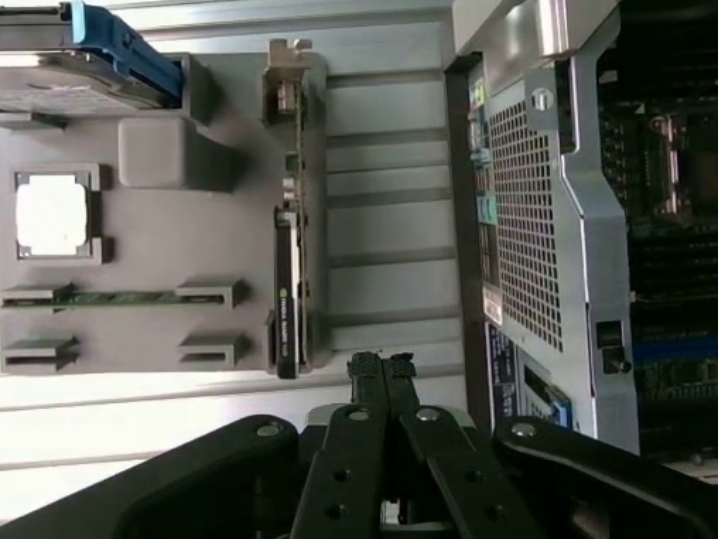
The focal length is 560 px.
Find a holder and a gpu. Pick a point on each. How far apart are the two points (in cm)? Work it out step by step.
Holder: pixel (154, 242), depth ~ 36.5 cm
Gpu: pixel (289, 285), depth ~ 29.1 cm
Difference in the image plane ~ 9.8 cm
Depth difference = 36.5 - 29.1 = 7.4 cm
Distance = sqrt(difference in the image plane**2 + depth difference**2) = sqrt(9.8**2 + 7.4**2) = 12.3 cm
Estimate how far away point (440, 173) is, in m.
0.372
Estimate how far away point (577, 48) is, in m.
0.208
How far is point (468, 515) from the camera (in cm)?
7.5
